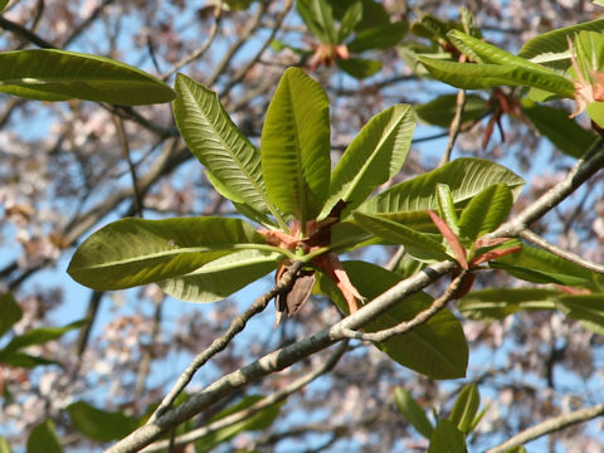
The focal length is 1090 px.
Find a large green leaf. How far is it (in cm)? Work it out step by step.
Position in the image: (156, 249)
Edge pixels: (68, 269), (259, 234)
Span in the image = √((259 - 68)² + (269 - 234)²) = 194 px
Real span ≈ 16.4 cm
Distance = focal length · real span / span in the image = 1090 · 16.4 / 194 = 92.1 cm
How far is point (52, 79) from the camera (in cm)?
89.3
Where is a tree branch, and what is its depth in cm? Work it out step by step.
Position in the image: (225, 339)
Edge pixels: (147, 424), (301, 262)
Span in the image = √((301 - 147)² + (424 - 262)²) = 224 px
Real span ≈ 17.9 cm
Distance = focal length · real span / span in the image = 1090 · 17.9 / 224 = 87.1 cm
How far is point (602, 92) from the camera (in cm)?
86.5
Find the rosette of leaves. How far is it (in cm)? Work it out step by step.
Position in the image: (295, 215)
Edge pixels: (83, 242), (514, 196)
Span in the image = √((514 - 83)² + (242 - 196)²) = 433 px
Real span ≈ 37.3 cm
Distance = focal length · real span / span in the image = 1090 · 37.3 / 433 = 93.9 cm
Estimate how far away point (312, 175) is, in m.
0.932
